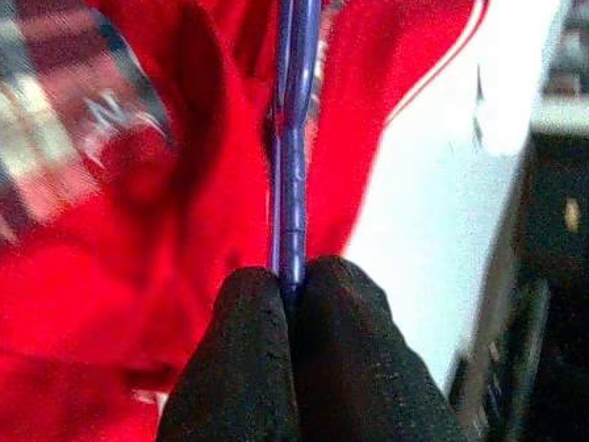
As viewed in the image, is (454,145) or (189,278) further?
(454,145)

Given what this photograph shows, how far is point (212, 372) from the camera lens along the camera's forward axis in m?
0.065

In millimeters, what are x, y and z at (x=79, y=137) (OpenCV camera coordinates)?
(-62, -24, 149)

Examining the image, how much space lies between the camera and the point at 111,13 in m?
0.169

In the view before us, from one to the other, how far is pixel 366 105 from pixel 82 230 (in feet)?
0.508

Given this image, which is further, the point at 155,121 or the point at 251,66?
the point at 251,66

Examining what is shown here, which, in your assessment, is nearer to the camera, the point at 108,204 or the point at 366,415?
the point at 366,415

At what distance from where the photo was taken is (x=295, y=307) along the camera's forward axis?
89mm

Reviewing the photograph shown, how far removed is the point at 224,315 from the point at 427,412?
30mm

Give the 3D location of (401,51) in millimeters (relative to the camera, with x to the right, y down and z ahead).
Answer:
(47, -75, 243)

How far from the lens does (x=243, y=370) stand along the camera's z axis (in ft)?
0.212

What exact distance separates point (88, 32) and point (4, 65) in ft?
0.114

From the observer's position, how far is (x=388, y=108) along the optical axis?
259mm

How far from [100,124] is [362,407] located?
12.4 cm

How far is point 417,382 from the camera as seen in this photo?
66 mm

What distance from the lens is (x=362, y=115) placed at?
258 mm

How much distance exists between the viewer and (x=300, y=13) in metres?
0.094

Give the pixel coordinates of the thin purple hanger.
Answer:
(295, 117)
